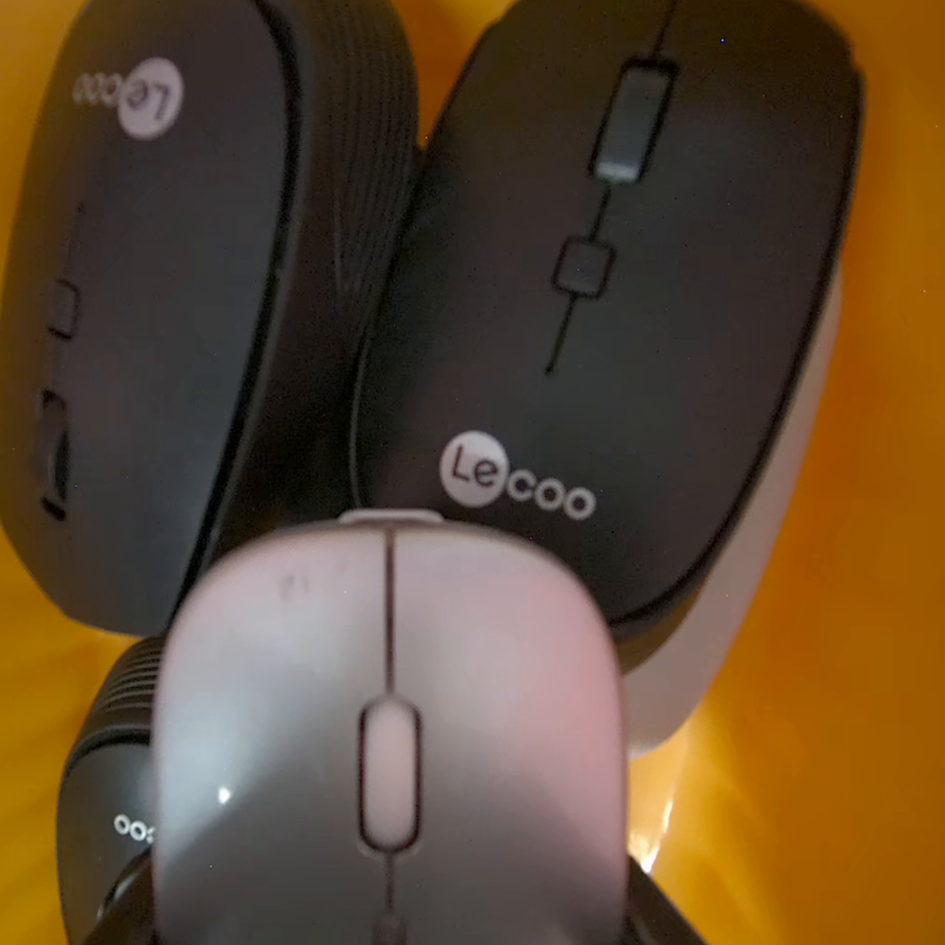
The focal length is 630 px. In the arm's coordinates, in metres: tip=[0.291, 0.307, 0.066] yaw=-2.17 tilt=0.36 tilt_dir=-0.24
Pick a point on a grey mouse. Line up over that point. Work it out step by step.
Grey mouse: pixel (390, 752)
Where the gripper would land: (409, 892)
Gap right in the image ≈ -0.002 m
Gap up in the image ≈ 0.025 m
Image right, in the arm's axes = (cos(yaw), sin(yaw)) = (cos(-2.17), sin(-2.17)) = (-0.564, -0.826)
Image up, in the arm's axes = (-sin(yaw), cos(yaw)) = (0.826, -0.564)
Move = gap right · image right + gap up · image up = -0.002 · (-0.564, -0.826) + 0.025 · (0.826, -0.564) = (0.022, -0.012) m
New position = tip + move = (0.291, 0.307) + (0.022, -0.012) = (0.313, 0.295) m
Distance to move = √(0.022² + (-0.012)²) = 0.025 m
Already lined up (within 0.02 m)? 0.025 ≥ 0.02, so no
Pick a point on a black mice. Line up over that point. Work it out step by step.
Black mice: pixel (158, 314)
Where the gripper would land: (409, 892)
Gap right in the image ≈ -0.033 m
Gap up in the image ≈ 0.078 m
Image right, in the arm's axes = (cos(yaw), sin(yaw)) = (cos(-2.17), sin(-2.17)) = (-0.564, -0.826)
Image up, in the arm's axes = (-sin(yaw), cos(yaw)) = (0.826, -0.564)
Move = gap right · image right + gap up · image up = -0.033 · (-0.564, -0.826) + 0.078 · (0.826, -0.564) = (0.083, -0.017) m
New position = tip + move = (0.291, 0.307) + (0.083, -0.017) = (0.374, 0.290) m
Distance to move = √(0.083² + (-0.017)²) = 0.085 m
Already lined up (within 0.02 m)? 0.085 ≥ 0.02, so no
